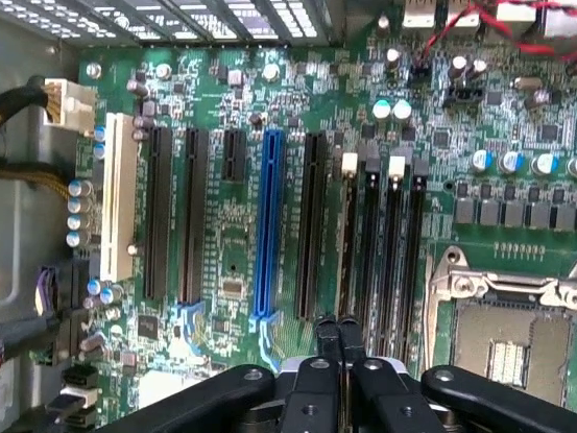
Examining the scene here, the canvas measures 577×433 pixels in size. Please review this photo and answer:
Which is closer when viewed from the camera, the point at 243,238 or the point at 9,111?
the point at 9,111

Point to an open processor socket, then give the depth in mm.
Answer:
(512, 321), 181 mm

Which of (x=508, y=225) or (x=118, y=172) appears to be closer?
(x=508, y=225)

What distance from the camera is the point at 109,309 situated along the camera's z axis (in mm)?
230

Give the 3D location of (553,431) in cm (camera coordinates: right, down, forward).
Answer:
(5.1, 4.1, 7.7)

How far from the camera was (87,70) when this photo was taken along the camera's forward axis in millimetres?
225

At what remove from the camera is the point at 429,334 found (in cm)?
19.1

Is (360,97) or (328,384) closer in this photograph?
(328,384)

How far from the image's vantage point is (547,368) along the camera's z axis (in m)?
0.179

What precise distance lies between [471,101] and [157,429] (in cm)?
16.7

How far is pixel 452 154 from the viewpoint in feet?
0.608

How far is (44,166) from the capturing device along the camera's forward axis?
21.4 cm

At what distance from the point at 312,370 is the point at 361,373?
13 mm

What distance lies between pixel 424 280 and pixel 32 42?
0.224m

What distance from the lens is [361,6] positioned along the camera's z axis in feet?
0.596

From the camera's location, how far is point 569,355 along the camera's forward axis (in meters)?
0.177

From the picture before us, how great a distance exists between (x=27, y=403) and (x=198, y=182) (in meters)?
0.155

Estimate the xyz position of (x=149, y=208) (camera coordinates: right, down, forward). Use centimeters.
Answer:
(-7.1, -0.4, 21.3)
